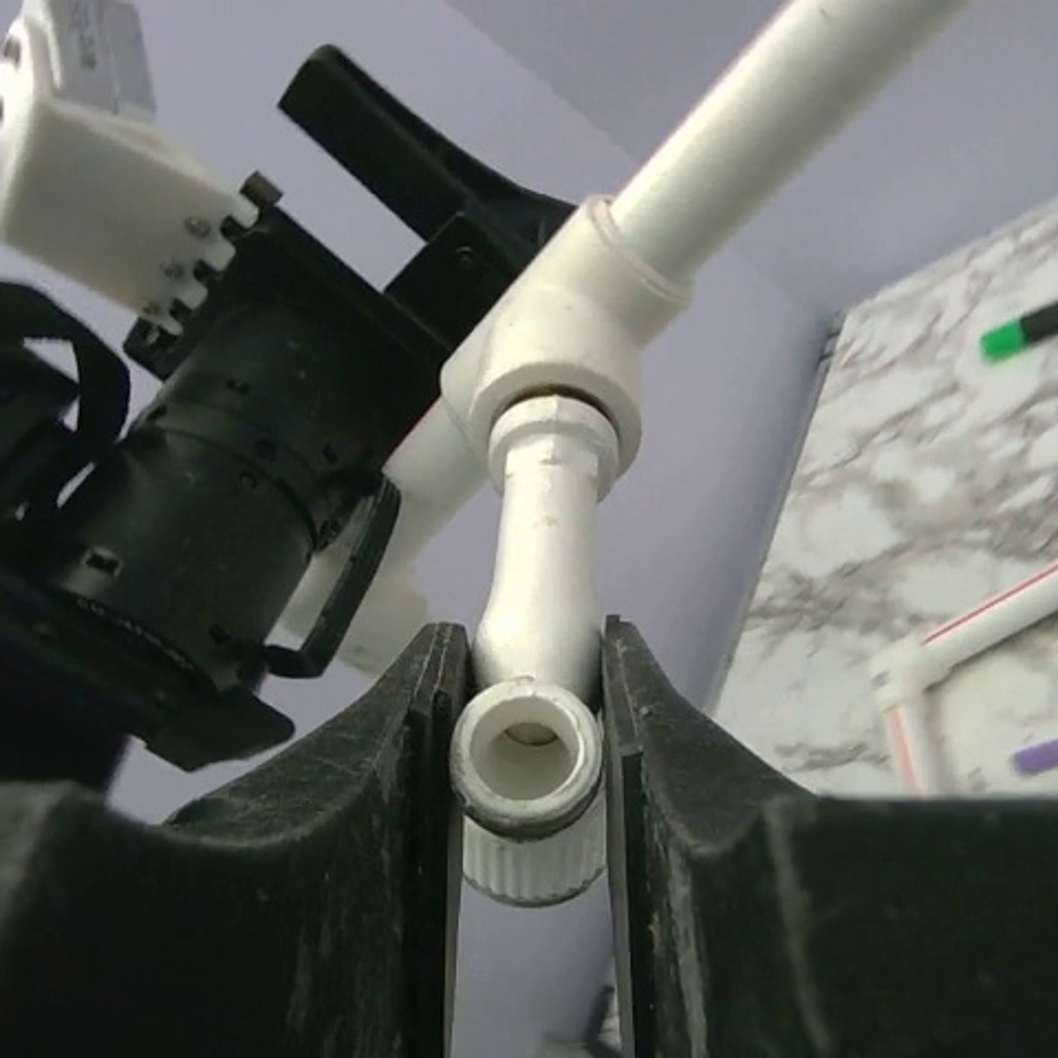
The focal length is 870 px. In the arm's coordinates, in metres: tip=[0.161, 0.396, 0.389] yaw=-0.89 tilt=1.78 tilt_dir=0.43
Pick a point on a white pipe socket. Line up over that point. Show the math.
White pipe socket: at (525, 754)
Spot straight below the gripper: (535, 648)
Offset right in the picture ≈ 0.005 m
Offset up in the picture ≈ -0.031 m
Picture right, in the arm's axes = (cos(yaw), sin(yaw)) = (cos(-0.89), sin(-0.89)) = (0.629, -0.777)
Picture up, in the arm's axes = (-sin(yaw), cos(yaw)) = (0.777, 0.629)
Move = offset right × picture right + offset up × picture up = 0.005 × (0.629, -0.777) + (-0.031) × (0.777, 0.629) = (-0.021, -0.023) m
Goal = tip + move = (0.161, 0.396) + (-0.021, -0.023) = (0.140, 0.373) m
Length of the move = √((-0.021)² + (-0.023)²) = 0.031 m
Lined up before the move (within 0.02 m)? 0.031 ≥ 0.02, so no
